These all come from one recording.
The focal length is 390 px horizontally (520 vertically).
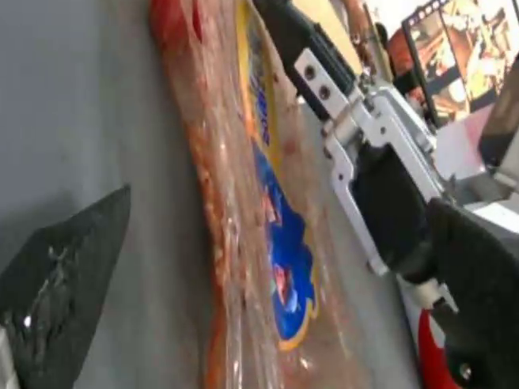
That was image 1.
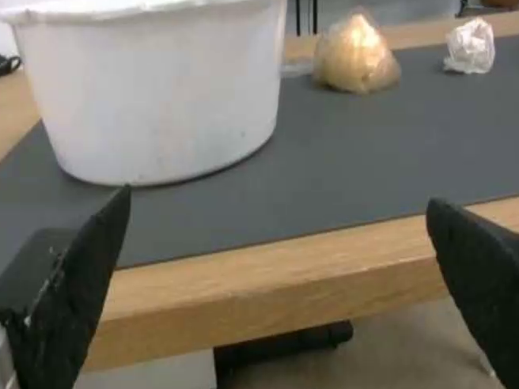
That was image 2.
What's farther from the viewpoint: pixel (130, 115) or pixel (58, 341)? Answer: pixel (130, 115)
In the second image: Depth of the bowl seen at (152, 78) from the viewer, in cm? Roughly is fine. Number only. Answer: 22
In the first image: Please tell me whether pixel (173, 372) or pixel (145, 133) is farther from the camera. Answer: pixel (145, 133)
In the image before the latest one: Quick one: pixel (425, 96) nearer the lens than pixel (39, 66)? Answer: No
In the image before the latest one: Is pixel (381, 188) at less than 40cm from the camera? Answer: Yes
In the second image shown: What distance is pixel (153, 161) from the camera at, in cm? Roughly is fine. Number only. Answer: 25
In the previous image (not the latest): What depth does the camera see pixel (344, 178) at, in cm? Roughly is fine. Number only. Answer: 19
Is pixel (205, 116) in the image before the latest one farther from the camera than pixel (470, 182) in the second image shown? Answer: No
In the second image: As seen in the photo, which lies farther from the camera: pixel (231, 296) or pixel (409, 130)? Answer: pixel (409, 130)
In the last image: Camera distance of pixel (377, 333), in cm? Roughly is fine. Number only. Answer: 133
